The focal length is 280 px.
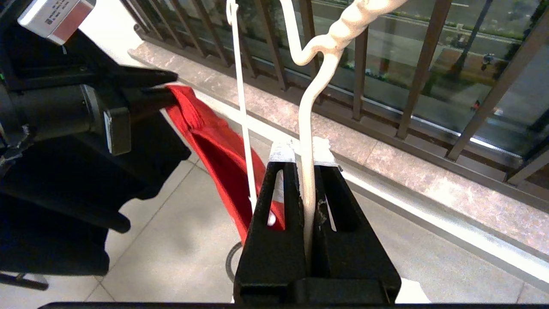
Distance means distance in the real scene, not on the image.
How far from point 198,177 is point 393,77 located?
90.6 cm

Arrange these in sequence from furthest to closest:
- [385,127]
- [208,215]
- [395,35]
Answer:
1. [208,215]
2. [385,127]
3. [395,35]

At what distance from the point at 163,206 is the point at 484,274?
3.969 ft

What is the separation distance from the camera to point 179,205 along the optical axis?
3.968 feet

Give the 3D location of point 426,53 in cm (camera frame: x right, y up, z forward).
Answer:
(28.0, 19.3, 50.9)

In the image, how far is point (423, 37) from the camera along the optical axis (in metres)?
0.520

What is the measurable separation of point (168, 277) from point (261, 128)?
2.272ft

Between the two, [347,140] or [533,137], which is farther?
[347,140]

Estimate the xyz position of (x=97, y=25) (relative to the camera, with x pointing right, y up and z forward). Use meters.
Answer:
(-0.773, 0.573, 1.186)

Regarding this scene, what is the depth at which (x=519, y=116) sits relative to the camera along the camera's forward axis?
1.775 feet

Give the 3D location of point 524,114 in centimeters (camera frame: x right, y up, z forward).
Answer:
(48.4, 8.3, 53.1)

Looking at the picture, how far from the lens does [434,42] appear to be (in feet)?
1.598

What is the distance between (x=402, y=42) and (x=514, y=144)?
0.353m

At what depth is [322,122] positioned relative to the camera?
884mm

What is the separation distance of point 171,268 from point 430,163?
3.263 ft

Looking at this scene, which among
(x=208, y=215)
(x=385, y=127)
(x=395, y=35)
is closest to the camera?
(x=395, y=35)

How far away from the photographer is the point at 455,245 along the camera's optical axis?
34.81 inches

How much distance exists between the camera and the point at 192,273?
1057 mm

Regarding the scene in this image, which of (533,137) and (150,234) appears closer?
(533,137)

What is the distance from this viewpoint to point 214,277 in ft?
3.382

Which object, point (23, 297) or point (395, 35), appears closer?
point (395, 35)

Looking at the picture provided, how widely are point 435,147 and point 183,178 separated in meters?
1.012

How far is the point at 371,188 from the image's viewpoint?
3.207 feet
